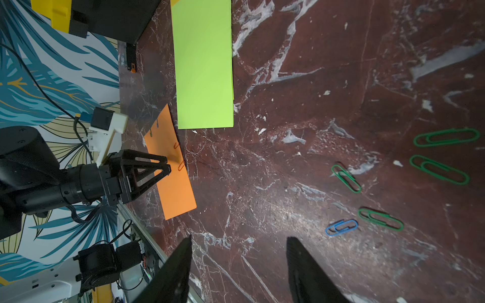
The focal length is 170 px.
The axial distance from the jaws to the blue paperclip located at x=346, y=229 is 4.5 centimetres.
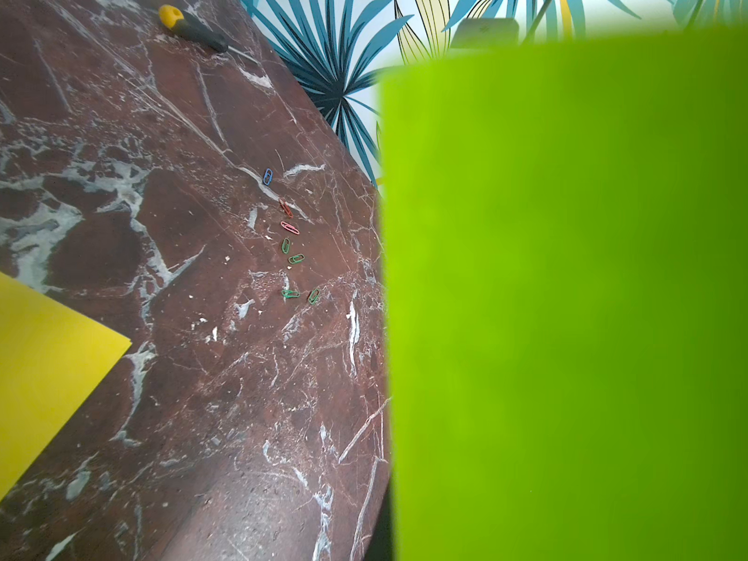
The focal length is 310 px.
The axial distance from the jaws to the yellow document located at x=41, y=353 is 8.6 centimetres.
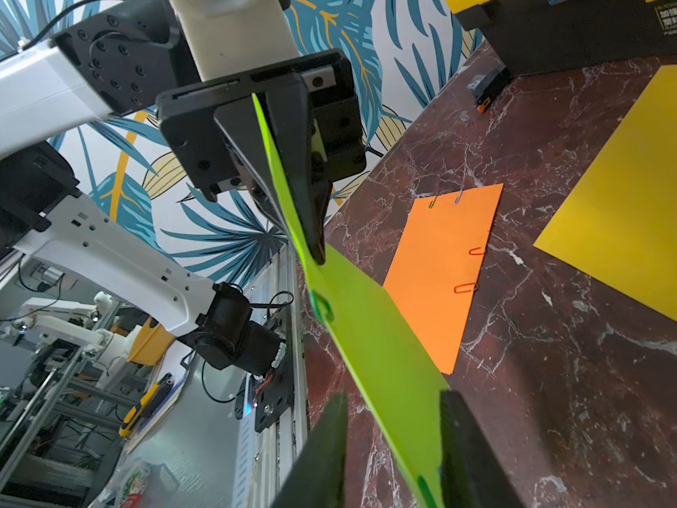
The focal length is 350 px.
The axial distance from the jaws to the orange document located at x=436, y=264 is 28.7 centimetres.
